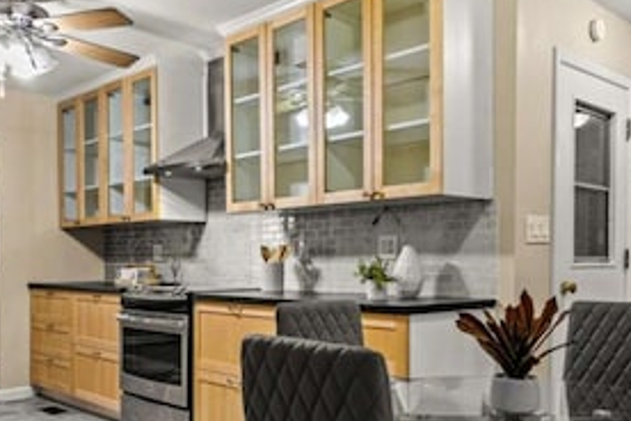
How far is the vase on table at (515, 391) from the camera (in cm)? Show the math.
Opposite edges: (489, 393), (541, 393)
True size: about 13.3 cm
Size in pixels = 541 - 489 = 52 px
Focal length: about 690 px
Depth = focal length * true size / size in pixels = 690 * 13.3 / 52 = 176.5 cm
